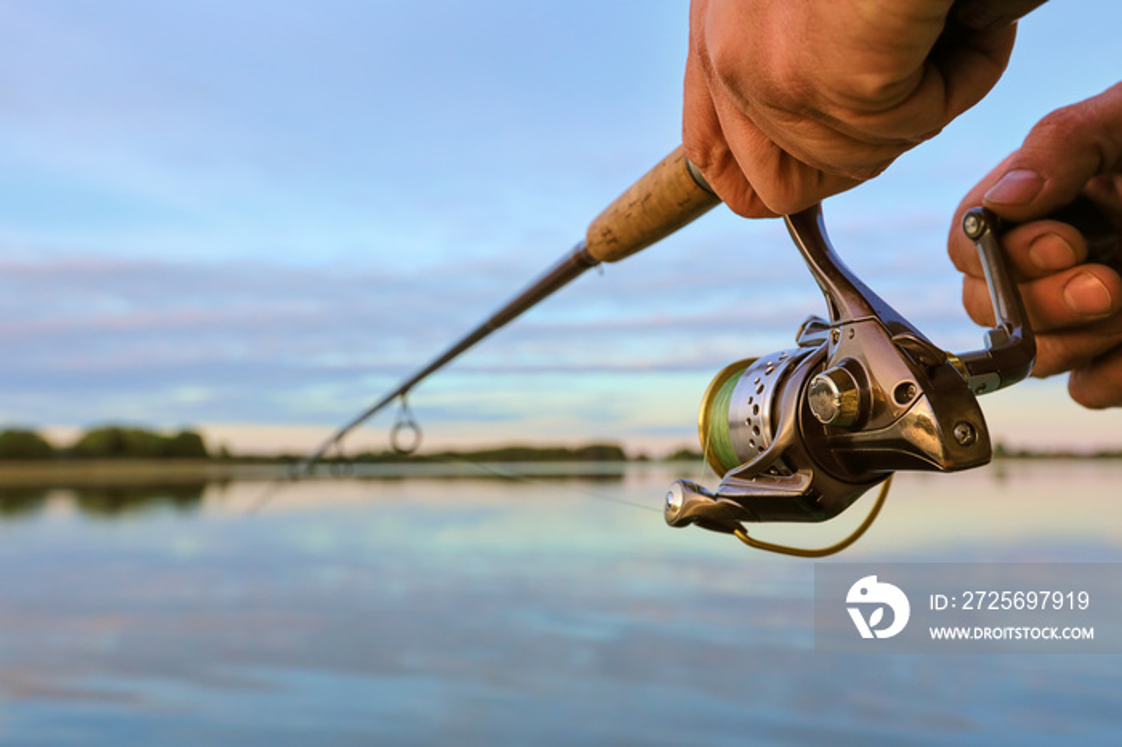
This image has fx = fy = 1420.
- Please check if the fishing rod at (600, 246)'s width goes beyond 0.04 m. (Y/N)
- N.
